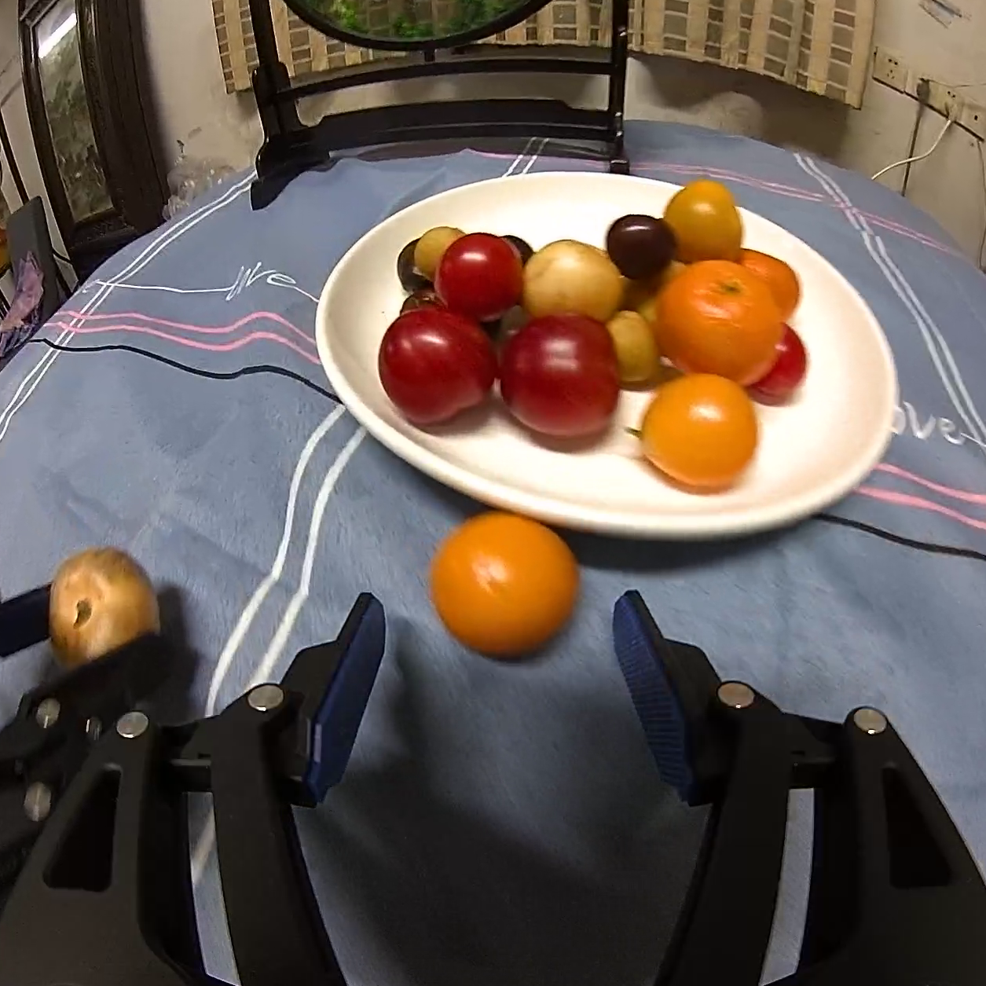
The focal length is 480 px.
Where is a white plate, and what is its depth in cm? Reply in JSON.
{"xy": [820, 444], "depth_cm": 15.1}
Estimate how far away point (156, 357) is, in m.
0.222
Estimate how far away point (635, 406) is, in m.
0.177
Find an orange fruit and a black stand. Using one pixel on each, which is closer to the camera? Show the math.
Orange fruit: at (501, 575), depth ≈ 11.2 cm
Black stand: at (292, 145), depth ≈ 38.6 cm
Comparison: 11.2 < 38.6
Closer: orange fruit
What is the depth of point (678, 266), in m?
0.168
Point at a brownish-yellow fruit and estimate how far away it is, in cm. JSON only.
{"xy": [104, 603], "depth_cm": 9.9}
